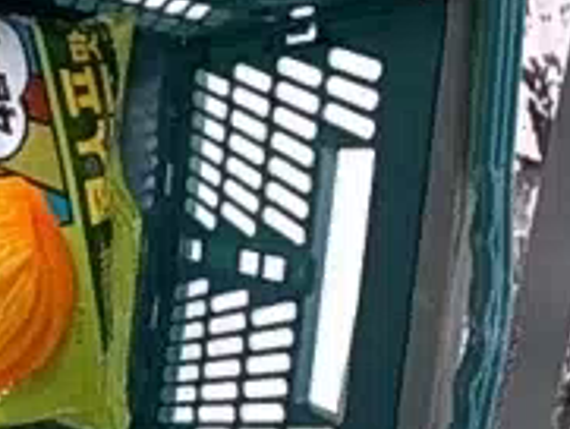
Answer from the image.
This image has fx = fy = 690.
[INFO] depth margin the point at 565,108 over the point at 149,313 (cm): 168.0
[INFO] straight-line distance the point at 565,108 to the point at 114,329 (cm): 193.1
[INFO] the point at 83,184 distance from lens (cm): 23.2
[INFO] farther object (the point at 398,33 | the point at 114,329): point at 114,329
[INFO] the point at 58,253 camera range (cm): 22.4
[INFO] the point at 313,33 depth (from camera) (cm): 24.6
